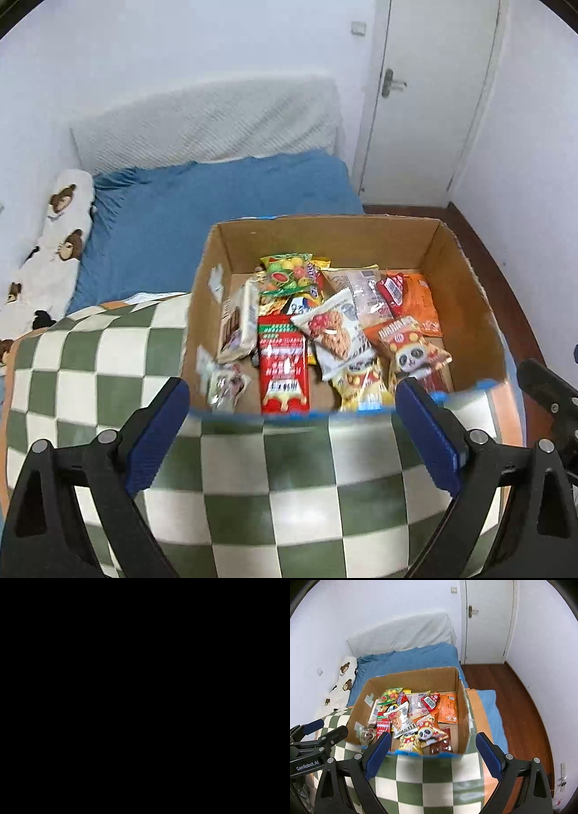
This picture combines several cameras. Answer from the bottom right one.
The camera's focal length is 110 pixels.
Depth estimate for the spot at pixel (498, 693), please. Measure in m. 1.393
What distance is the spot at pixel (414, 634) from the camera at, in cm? 127.9
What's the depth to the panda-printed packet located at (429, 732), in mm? 260
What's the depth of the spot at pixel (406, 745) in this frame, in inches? 10.8
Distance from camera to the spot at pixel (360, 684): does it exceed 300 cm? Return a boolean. false
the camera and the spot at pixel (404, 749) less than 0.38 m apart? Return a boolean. true
